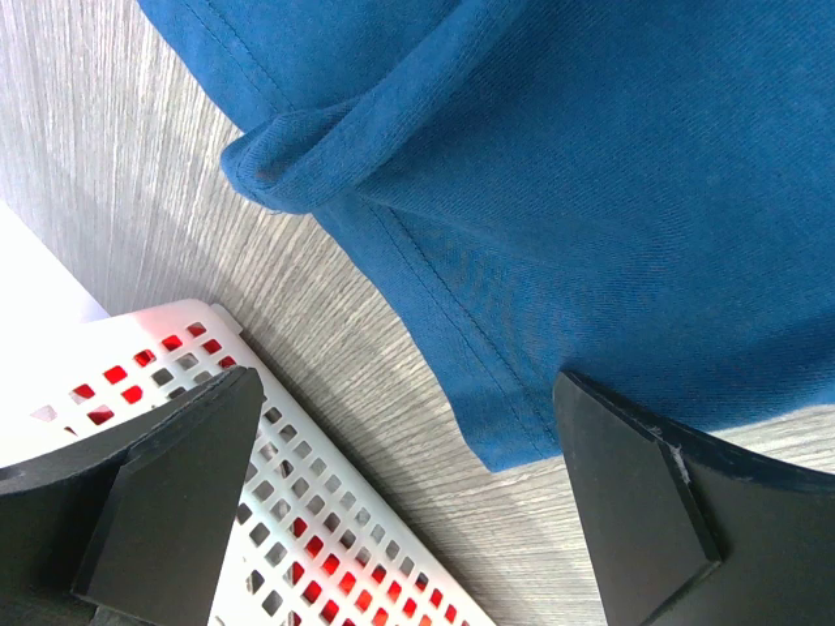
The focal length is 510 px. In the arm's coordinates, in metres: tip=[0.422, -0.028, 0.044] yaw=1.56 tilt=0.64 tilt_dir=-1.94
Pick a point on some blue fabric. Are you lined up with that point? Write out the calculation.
Blue fabric: pixel (587, 188)
Going straight down, the gripper lands at: (451, 333)
Gap right in the image ~ 0.032 m
Gap up in the image ~ 0.057 m
Image right, in the arm's axes = (cos(yaw), sin(yaw)) = (cos(1.56), sin(1.56)) = (0.011, 1.000)
Image up, in the arm's axes = (-sin(yaw), cos(yaw)) = (-1.000, 0.011)
Move = gap right * image right + gap up * image up = 0.032 * (0.011, 1.000) + 0.057 * (-1.000, 0.011) = (-0.057, 0.033) m
Target = tip + move = (0.422, -0.028) + (-0.057, 0.033) = (0.365, 0.005) m
Length of the move = sqrt((-0.057)**2 + 0.033**2) = 0.066 m
Lined up (within 0.02 m)? 0.066 >= 0.02, so no
